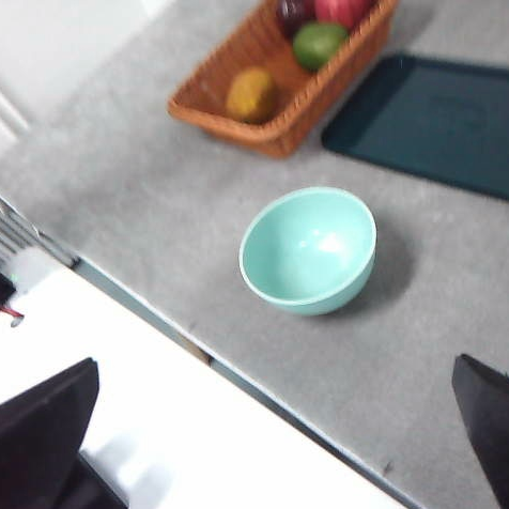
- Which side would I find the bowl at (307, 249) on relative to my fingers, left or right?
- Right.
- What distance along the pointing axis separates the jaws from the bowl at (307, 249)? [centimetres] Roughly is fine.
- Approximately 33cm.
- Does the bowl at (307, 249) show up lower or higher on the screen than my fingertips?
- Higher.
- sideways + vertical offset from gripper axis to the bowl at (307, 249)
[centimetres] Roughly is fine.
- Right 3cm, then down 9cm.
